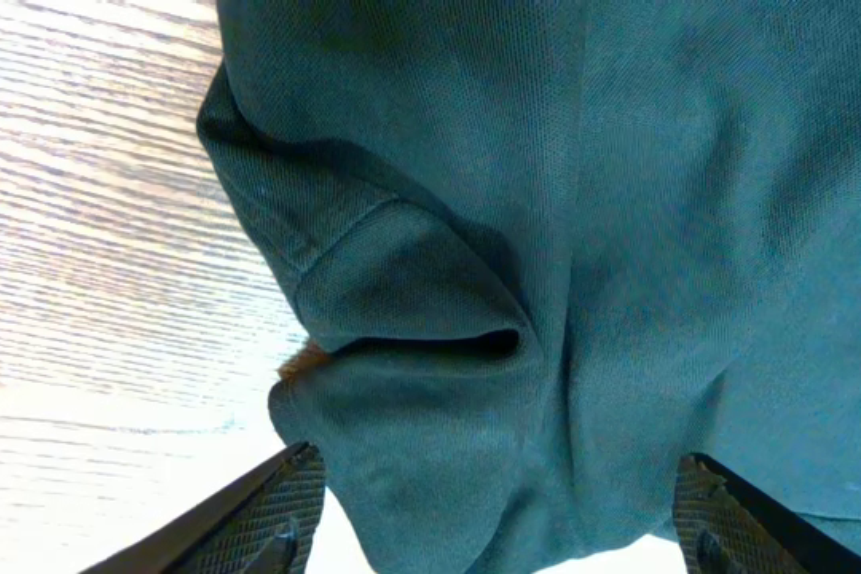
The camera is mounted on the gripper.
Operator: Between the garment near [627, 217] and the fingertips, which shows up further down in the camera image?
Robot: the fingertips
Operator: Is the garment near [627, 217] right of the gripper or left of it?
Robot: right
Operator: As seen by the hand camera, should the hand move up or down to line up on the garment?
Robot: up
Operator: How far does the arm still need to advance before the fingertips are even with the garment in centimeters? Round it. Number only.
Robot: 10
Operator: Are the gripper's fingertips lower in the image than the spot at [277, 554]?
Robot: no
